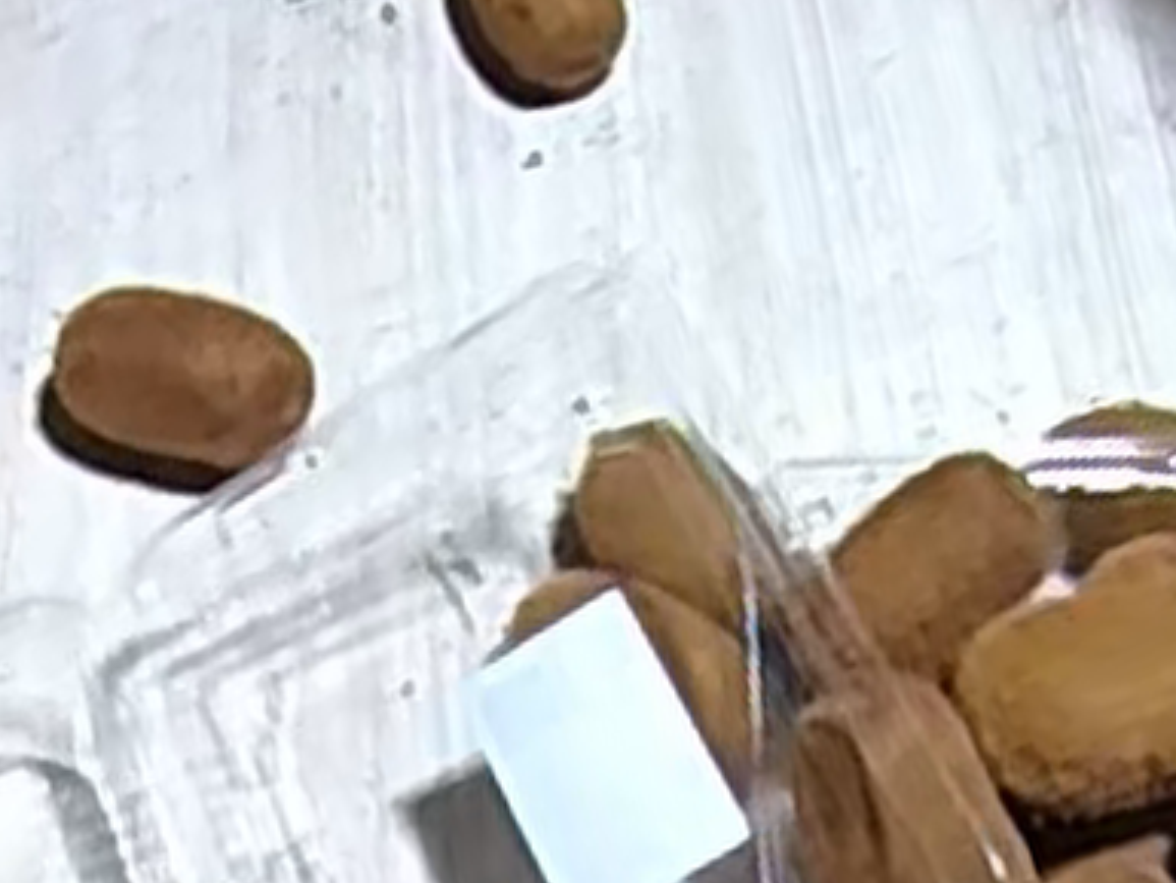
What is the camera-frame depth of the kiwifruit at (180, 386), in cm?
59.4
